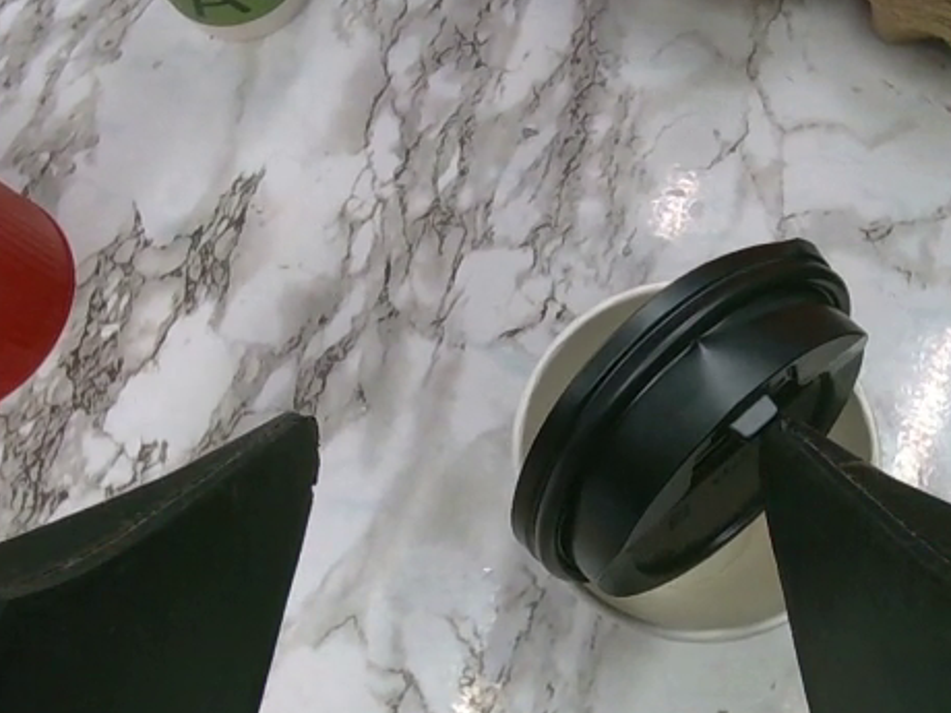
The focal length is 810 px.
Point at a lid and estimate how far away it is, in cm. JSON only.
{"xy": [639, 466], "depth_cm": 14.9}
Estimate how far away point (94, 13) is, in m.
0.39
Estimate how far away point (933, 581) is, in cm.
8.1
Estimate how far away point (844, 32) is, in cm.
35.9
